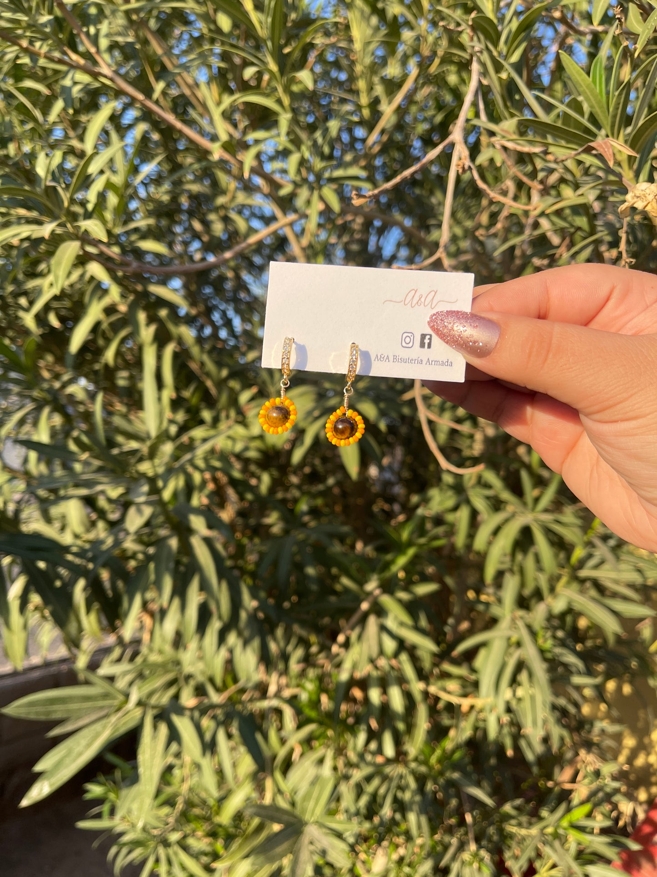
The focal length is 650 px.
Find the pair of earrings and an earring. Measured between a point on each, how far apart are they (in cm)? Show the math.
Pair of earrings: pixel (335, 423), depth ≈ 22.9 cm
Earring: pixel (345, 415), depth ≈ 23.4 cm
Difference in the image plane ≈ 0.5 cm
Depth difference = 23.4 - 22.9 = 0.5 cm
Total distance = sqrt(difference in the image plane^2 + depth difference^2) = sqrt(0.5^2 + 0.5^2) = 0.7 cm
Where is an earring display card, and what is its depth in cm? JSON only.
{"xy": [363, 320], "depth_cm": 22.0}
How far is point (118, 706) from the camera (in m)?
0.327
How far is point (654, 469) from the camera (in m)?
0.223
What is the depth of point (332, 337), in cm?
22.1
